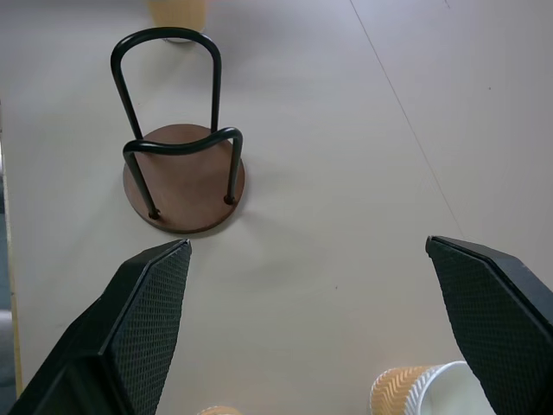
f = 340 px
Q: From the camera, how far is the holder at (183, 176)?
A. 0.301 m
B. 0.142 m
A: A. 0.301 m
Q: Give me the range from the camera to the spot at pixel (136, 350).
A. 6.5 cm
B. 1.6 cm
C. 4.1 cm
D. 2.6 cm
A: A. 6.5 cm
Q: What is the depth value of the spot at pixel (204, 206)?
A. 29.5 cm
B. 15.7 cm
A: A. 29.5 cm
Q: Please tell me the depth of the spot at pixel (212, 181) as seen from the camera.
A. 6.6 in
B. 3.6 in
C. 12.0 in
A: C. 12.0 in
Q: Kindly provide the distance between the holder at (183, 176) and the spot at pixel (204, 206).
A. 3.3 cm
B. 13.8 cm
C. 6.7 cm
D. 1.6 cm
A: A. 3.3 cm
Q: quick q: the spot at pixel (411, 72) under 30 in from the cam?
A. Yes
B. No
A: A. Yes
